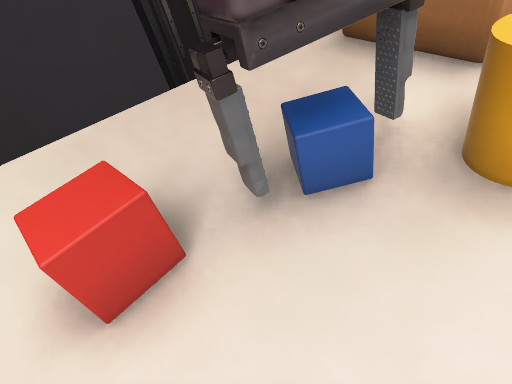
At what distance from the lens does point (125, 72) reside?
2022 millimetres

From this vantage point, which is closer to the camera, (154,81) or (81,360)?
(81,360)

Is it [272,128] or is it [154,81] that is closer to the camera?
[272,128]

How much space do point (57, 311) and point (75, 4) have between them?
6.841 feet

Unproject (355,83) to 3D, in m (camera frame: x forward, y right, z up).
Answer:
(0.328, 0.104, 0.113)

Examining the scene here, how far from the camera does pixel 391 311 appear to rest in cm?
15.2

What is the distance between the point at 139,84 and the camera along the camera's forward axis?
209.9cm

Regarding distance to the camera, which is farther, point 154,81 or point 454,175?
point 154,81

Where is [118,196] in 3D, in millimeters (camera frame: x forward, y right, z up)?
(170, -75, -2)

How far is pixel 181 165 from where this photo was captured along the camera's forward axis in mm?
290

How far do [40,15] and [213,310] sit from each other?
214.4cm

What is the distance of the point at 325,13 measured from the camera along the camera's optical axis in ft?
0.485

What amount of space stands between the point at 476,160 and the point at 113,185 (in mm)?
223

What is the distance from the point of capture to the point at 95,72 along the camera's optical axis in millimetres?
1941

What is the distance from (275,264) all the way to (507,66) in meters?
0.159

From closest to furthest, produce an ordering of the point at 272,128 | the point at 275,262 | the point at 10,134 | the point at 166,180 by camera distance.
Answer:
the point at 275,262 < the point at 166,180 < the point at 272,128 < the point at 10,134

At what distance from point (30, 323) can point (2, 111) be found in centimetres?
215.7

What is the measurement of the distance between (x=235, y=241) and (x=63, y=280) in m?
0.097

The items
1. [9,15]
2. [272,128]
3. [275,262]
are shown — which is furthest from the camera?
[9,15]

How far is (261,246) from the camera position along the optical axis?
7.84 inches

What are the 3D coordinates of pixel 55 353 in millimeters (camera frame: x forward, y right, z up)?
(177, -113, -91)

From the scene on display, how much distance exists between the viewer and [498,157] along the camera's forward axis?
18.4 centimetres

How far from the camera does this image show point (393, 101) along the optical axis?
0.744 feet
